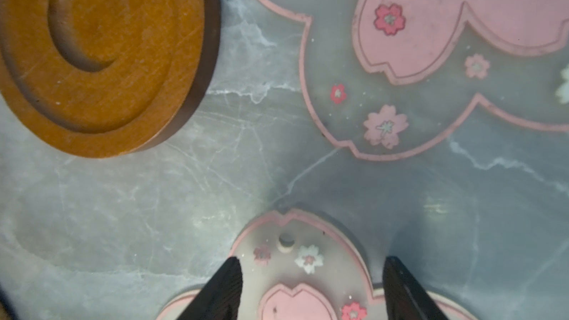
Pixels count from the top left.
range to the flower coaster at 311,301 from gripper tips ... 2.2 centimeters
